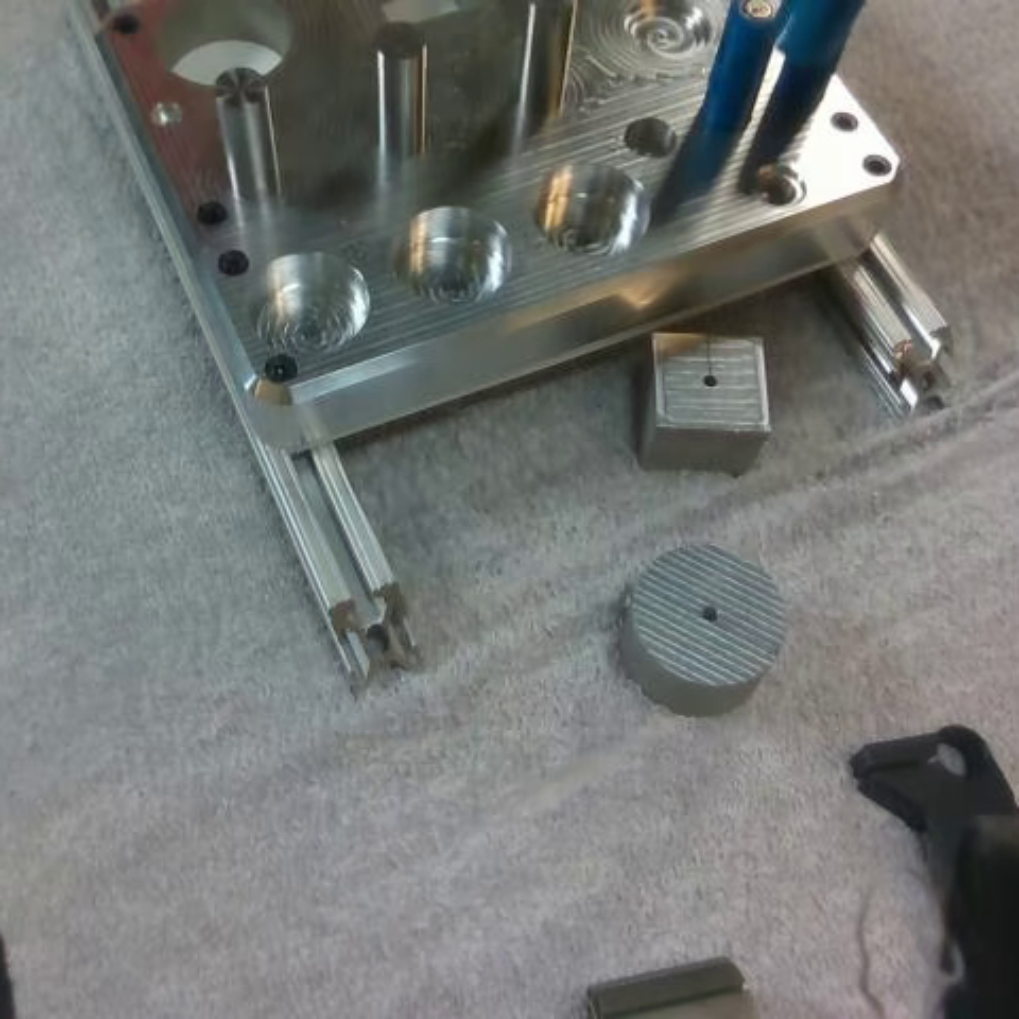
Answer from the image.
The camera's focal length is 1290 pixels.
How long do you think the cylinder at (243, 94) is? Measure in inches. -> 1.8 inches
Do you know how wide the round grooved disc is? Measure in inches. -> 1.9 inches
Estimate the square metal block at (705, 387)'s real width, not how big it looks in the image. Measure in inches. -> 1.7 inches
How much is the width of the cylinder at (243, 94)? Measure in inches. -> 0.6 inches
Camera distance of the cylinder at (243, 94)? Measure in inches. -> 16.0 inches
